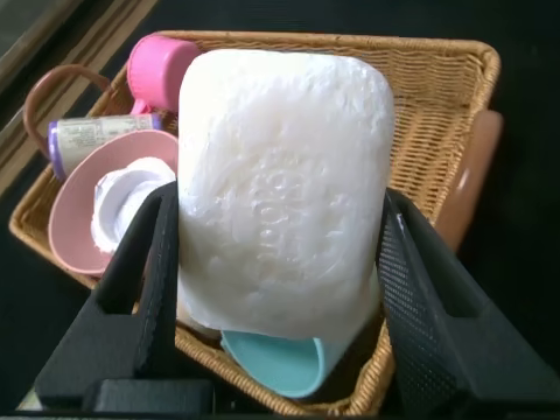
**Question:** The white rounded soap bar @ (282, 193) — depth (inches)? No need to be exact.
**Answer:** 4 in

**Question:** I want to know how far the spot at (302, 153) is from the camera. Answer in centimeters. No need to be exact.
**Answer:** 11 cm

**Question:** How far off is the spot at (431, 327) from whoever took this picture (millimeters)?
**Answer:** 91 mm

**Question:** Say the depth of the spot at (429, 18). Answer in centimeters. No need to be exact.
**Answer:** 42 cm

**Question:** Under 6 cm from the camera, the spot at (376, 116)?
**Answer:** No

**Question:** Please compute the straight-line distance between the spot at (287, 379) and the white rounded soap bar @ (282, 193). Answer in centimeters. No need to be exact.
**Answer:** 15 cm

